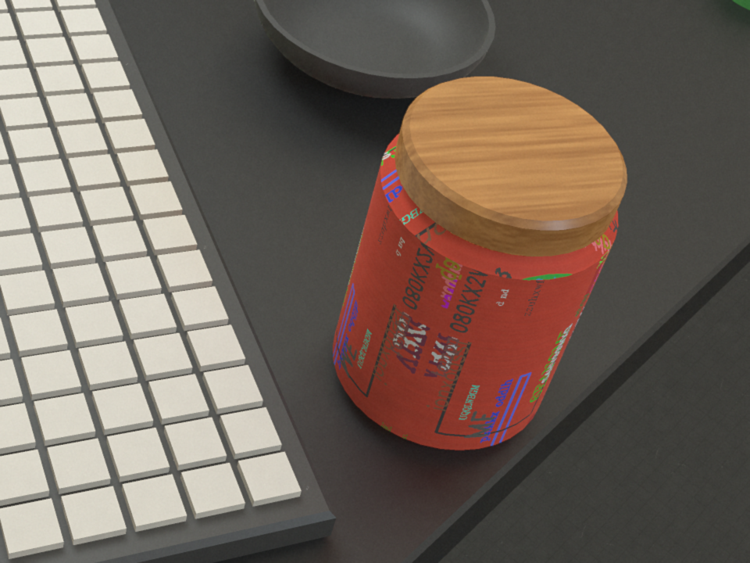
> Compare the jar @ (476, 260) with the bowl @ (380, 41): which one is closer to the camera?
jar
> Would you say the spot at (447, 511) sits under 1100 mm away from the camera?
yep
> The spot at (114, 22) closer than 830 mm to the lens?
yep
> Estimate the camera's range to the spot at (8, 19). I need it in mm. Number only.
570
